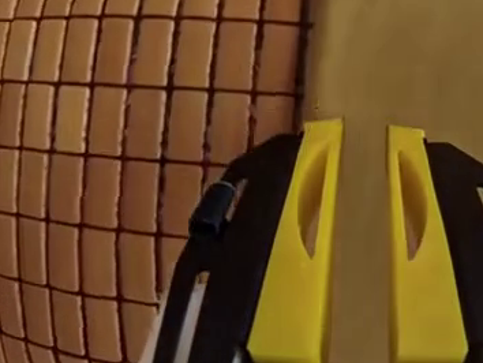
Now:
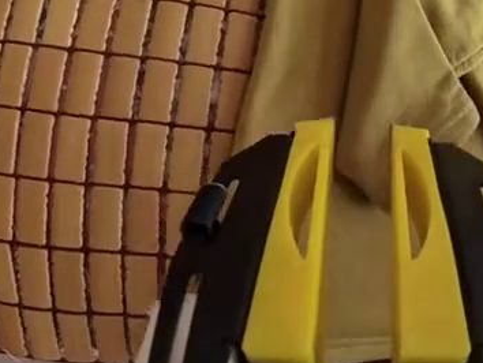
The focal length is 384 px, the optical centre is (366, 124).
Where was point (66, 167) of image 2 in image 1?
[93, 285]
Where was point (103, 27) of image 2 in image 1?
[114, 131]
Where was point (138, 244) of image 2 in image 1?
hidden
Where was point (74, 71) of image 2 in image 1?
[89, 182]
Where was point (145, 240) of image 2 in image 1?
hidden
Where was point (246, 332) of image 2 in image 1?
on the gripper
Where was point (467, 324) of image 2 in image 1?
on the gripper
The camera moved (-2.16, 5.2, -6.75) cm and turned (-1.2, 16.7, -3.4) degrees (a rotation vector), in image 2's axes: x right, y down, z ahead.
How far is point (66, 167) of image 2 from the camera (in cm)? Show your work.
In image 1: (93, 285)
Lens distortion: too large to triangulate
Depth by eye ~ 19.2 cm
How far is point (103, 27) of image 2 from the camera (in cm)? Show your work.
In image 1: (114, 131)
Lens distortion: too large to triangulate
Depth by eye ~ 20.8 cm
